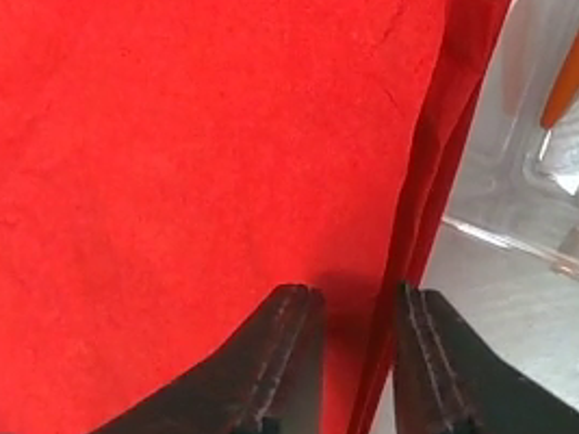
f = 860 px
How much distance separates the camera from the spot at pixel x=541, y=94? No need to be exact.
212 mm
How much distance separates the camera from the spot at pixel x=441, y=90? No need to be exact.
148 mm
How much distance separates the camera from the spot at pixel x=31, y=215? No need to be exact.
204 mm
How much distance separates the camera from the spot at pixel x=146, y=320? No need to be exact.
183 mm
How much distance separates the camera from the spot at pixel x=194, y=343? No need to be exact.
177 mm
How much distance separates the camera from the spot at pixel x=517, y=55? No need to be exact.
214 mm
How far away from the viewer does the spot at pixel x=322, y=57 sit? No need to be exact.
155 mm
